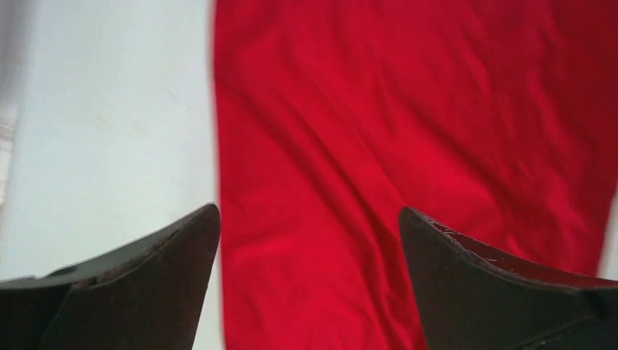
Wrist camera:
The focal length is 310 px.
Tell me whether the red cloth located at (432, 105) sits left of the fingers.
nope
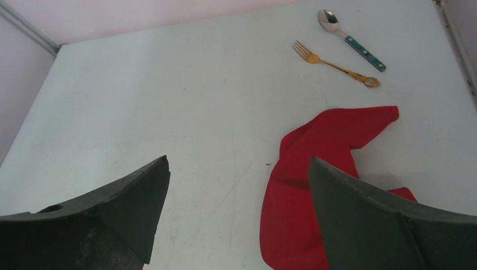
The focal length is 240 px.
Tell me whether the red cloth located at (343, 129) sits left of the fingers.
nope
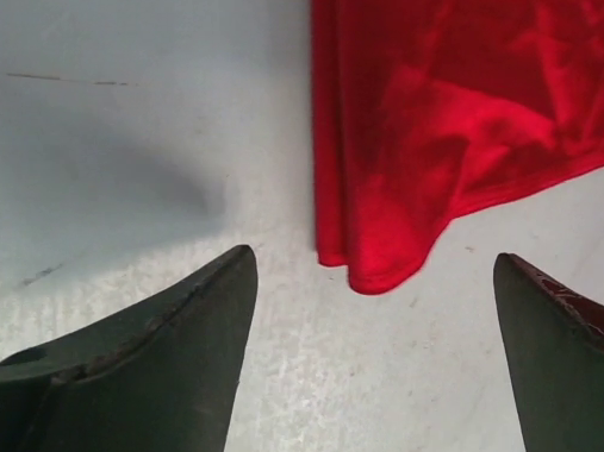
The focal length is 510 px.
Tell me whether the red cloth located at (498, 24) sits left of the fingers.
nope
